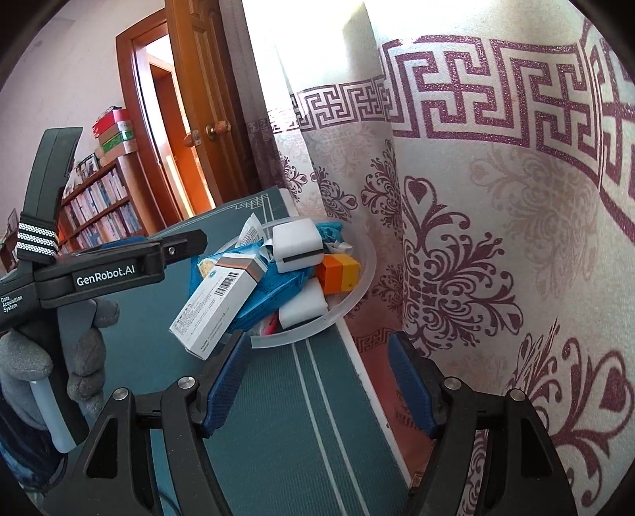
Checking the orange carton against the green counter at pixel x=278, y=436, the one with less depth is the green counter.
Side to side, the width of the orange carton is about 5 cm.
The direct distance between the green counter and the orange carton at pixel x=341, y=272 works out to 17 cm.
